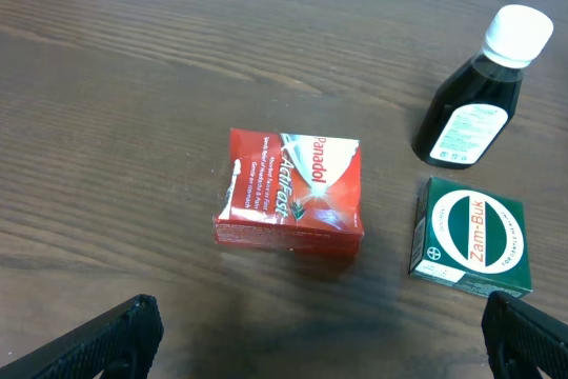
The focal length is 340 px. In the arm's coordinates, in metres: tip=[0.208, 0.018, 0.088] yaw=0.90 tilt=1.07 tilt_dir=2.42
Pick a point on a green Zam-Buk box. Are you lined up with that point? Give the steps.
Green Zam-Buk box: pixel (469, 242)
Going straight down, the gripper lands at: (290, 365)
Offset right in the picture: about 0.100 m
Offset up in the picture: about 0.063 m
Picture right, in the arm's axes = (cos(yaw), sin(yaw)) = (cos(0.90), sin(0.90)) = (0.622, 0.783)
Picture up, in the arm's axes = (-sin(yaw), cos(yaw)) = (-0.783, 0.622)
Move = offset right * picture right + offset up * picture up = 0.100 * (0.622, 0.783) + 0.063 * (-0.783, 0.622) = (0.013, 0.117) m
Goal = tip + move = (0.208, 0.018) + (0.013, 0.117) = (0.221, 0.135) m
Length of the move = sqrt(0.013^2 + 0.117^2) = 0.118 m
Lined up (within 0.02 m)? 0.118 >= 0.02, so no
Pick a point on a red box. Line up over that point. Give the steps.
Red box: pixel (291, 210)
Going straight down, the gripper lands at: (290, 365)
Offset right in the picture: about -0.005 m
Offset up in the picture: about 0.074 m
Picture right, in the arm's axes = (cos(yaw), sin(yaw)) = (cos(0.90), sin(0.90)) = (0.622, 0.783)
Picture up, in the arm's axes = (-sin(yaw), cos(yaw)) = (-0.783, 0.622)
Move = offset right * picture right + offset up * picture up = -0.005 * (0.622, 0.783) + 0.074 * (-0.783, 0.622) = (-0.061, 0.042) m
Goal = tip + move = (0.208, 0.018) + (-0.061, 0.042) = (0.147, 0.060) m
Length of the move = sqrt((-0.061)^2 + 0.042^2) = 0.074 m
Lined up before the move (within 0.02 m)? 0.074 >= 0.02, so no
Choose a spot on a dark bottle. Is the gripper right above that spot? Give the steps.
Dark bottle: pixel (471, 111)
Going straight down, the gripper lands at: (290, 365)
Offset right in the picture: about 0.103 m
Offset up in the picture: about 0.137 m
Picture right, in the arm's axes = (cos(yaw), sin(yaw)) = (cos(0.90), sin(0.90)) = (0.622, 0.783)
Picture up, in the arm's axes = (-sin(yaw), cos(yaw)) = (-0.783, 0.622)
Move = offset right * picture right + offset up * picture up = 0.103 * (0.622, 0.783) + 0.137 * (-0.783, 0.622) = (-0.043, 0.166) m
Goal = tip + move = (0.208, 0.018) + (-0.043, 0.166) = (0.165, 0.184) m
Length of the move = sqrt((-0.043)^2 + 0.166^2) = 0.171 m
Lined up (within 0.02 m)? 0.171 >= 0.02, so no
